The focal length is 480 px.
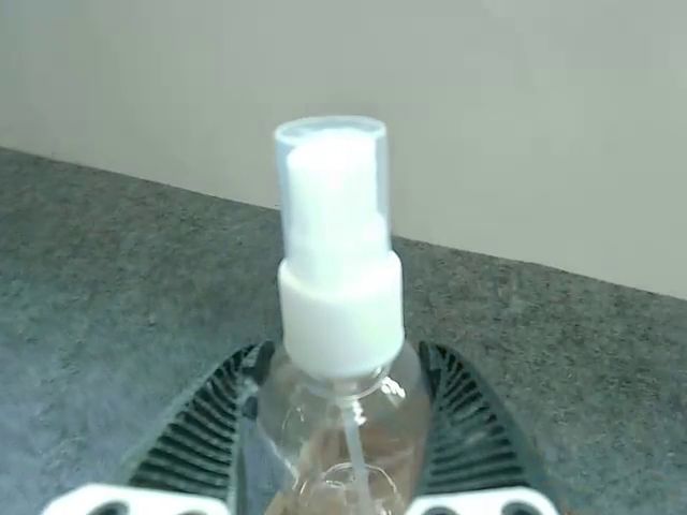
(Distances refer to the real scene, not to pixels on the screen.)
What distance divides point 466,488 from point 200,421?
0.049 m

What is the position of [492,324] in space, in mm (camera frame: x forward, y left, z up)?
(274, -77, -38)

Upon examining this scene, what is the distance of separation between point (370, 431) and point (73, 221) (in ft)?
1.110

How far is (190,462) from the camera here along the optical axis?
3.24 inches

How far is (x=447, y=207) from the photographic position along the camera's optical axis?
0.987 ft

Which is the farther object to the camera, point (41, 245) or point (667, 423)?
point (41, 245)

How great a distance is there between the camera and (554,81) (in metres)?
0.228

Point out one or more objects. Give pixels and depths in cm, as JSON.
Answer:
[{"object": "capped bottle", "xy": [336, 311], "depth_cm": 10.1}]

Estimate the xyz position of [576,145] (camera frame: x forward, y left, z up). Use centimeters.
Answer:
(24.4, -11.1, 5.7)

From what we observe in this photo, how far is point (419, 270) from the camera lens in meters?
0.307

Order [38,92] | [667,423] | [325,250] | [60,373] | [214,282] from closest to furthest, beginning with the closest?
[325,250]
[667,423]
[60,373]
[214,282]
[38,92]

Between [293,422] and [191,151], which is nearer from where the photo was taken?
[293,422]

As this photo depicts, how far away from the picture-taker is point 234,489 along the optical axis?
81 mm

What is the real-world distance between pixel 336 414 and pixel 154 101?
0.305m

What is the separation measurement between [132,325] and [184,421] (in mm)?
224

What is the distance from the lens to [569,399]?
0.240m

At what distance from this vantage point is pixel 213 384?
0.100 metres

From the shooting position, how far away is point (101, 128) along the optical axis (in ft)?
1.239
